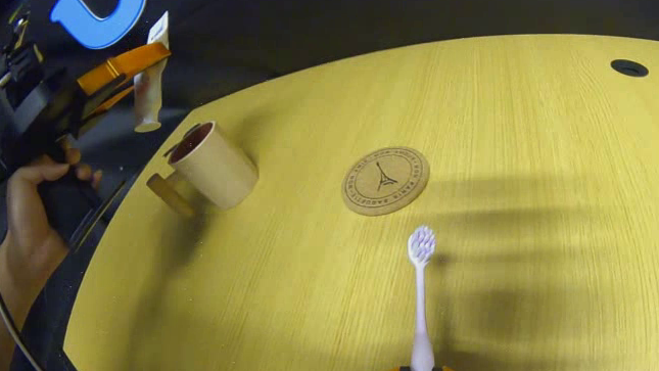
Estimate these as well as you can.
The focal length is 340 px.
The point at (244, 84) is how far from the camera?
73.9 centimetres
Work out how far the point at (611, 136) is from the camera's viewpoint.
23.8 centimetres
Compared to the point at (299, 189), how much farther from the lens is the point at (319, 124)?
9.1 centimetres
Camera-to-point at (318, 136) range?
45.0 centimetres
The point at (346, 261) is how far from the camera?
28.2 centimetres
